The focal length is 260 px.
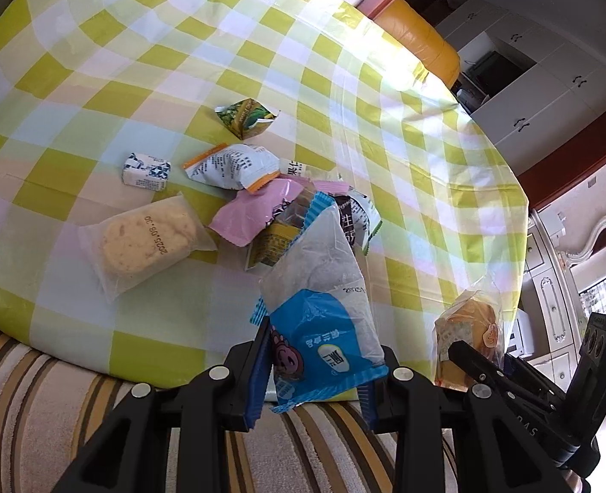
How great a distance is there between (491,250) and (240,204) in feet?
1.50

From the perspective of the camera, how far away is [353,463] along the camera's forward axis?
112 millimetres

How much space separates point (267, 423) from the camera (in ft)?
0.40

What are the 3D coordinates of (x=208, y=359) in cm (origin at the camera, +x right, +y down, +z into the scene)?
(-5.6, 6.5, 13.7)

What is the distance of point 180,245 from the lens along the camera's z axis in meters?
0.14

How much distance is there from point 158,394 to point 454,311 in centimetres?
19.7

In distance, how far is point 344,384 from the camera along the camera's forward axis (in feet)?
0.26

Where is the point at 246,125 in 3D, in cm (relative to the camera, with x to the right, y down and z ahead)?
(-5.2, -10.9, 21.7)

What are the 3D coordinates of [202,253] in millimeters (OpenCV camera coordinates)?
(-67, 4, 166)

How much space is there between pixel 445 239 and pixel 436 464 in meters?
0.41

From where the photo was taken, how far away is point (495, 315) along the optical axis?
0.555ft

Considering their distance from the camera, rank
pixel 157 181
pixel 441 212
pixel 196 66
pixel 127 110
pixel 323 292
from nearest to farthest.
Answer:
pixel 323 292
pixel 157 181
pixel 127 110
pixel 196 66
pixel 441 212

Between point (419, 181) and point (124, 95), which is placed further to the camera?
point (419, 181)

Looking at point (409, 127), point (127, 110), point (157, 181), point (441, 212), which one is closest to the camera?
point (157, 181)

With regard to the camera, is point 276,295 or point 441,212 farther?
point 441,212

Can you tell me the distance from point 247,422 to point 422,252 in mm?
321

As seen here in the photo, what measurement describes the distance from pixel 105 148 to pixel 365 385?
228 mm

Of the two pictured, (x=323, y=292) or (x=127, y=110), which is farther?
(x=127, y=110)

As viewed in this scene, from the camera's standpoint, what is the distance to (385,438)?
140mm

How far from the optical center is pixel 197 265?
161 mm

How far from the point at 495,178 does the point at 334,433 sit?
554 mm

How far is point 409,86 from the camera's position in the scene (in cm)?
49.9

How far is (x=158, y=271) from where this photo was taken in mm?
138
